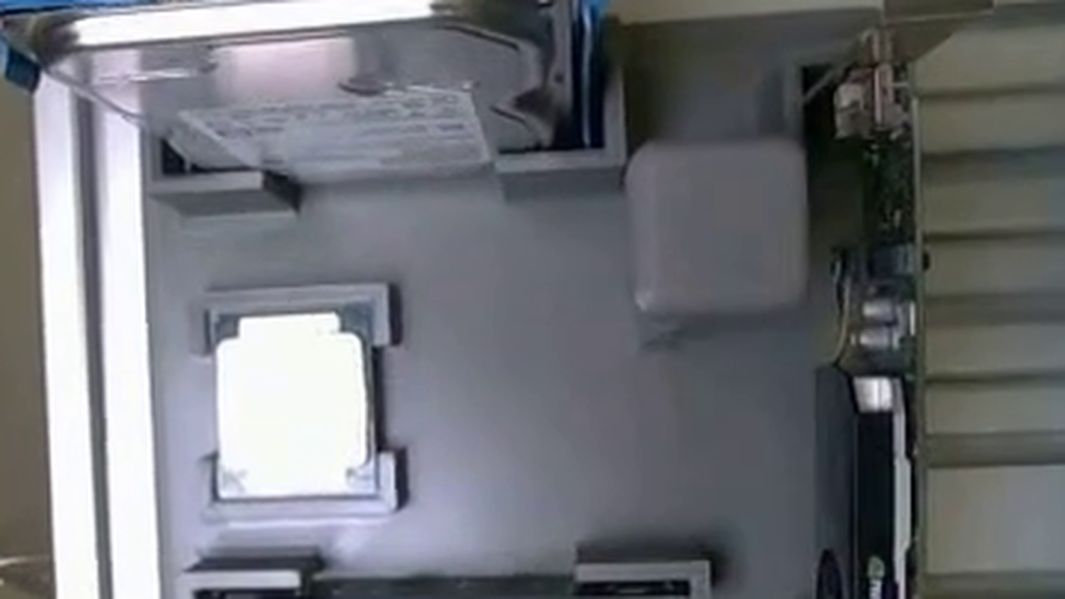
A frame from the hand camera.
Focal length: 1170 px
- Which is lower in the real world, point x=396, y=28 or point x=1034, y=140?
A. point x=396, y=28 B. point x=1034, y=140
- B. point x=1034, y=140
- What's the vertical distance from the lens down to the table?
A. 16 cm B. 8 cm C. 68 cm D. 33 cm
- D. 33 cm
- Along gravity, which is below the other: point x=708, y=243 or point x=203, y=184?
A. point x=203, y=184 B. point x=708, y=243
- A. point x=203, y=184
